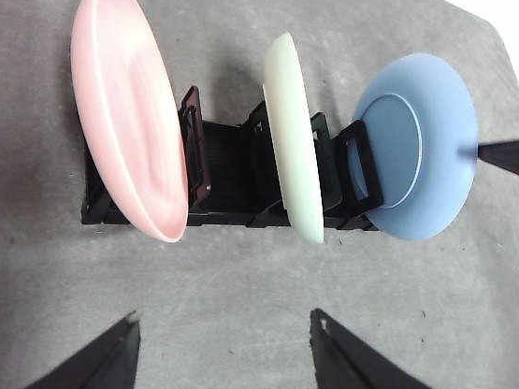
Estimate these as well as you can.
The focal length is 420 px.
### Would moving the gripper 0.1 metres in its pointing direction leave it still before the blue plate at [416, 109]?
yep

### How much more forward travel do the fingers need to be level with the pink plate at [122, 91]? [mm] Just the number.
249

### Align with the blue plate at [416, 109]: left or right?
right

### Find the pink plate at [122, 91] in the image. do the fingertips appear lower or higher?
lower

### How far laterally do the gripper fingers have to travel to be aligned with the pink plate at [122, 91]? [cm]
left by 8.4

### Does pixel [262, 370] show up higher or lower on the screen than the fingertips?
lower

